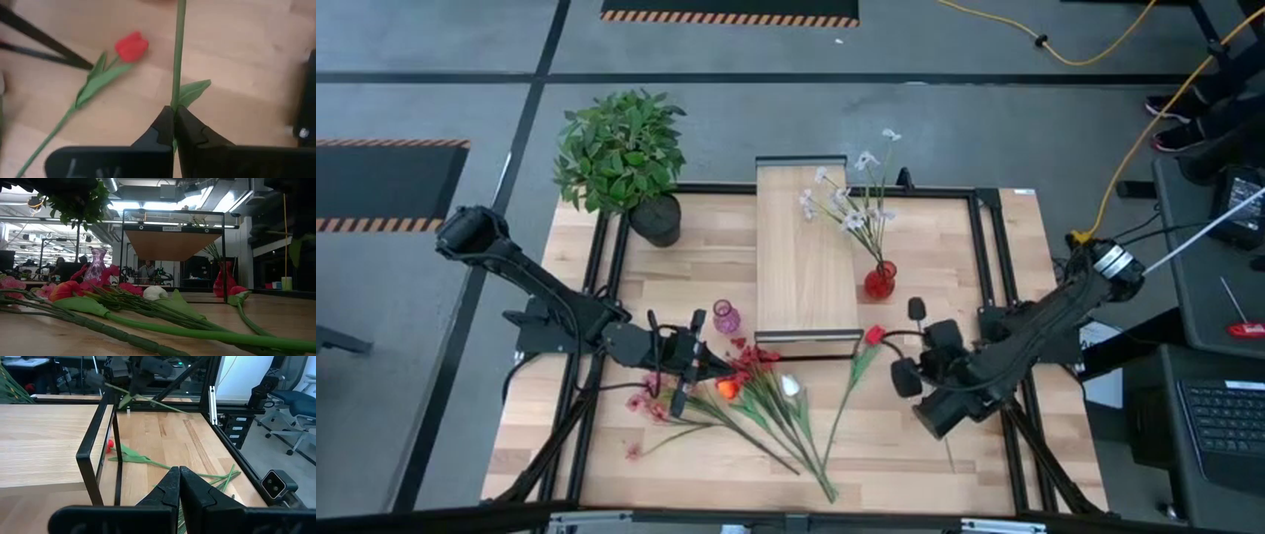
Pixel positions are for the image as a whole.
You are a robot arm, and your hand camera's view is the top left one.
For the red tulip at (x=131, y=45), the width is 0.043 meters.
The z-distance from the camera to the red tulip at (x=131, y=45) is 0.217 meters.
